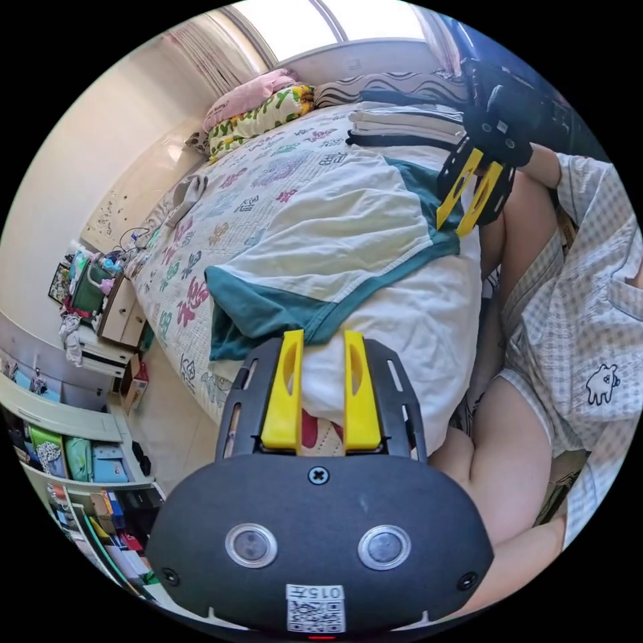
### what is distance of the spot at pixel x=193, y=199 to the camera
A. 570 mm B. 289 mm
A.

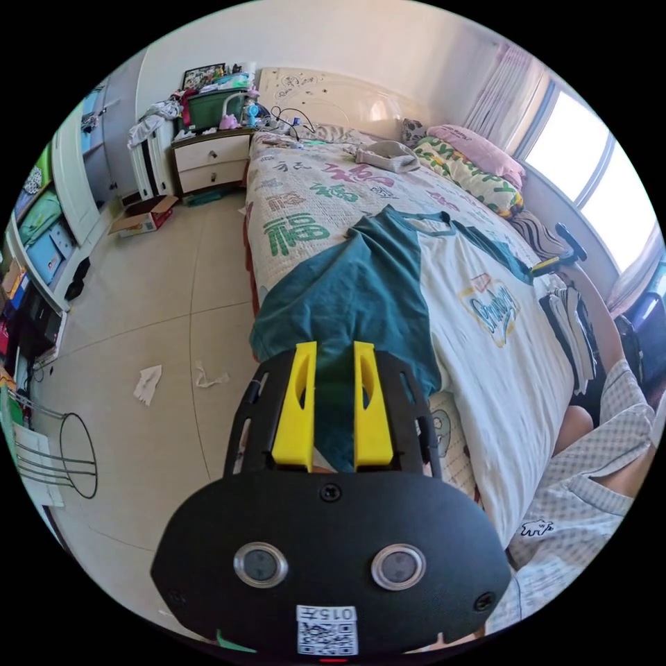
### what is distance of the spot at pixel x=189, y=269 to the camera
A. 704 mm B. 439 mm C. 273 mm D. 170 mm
A.

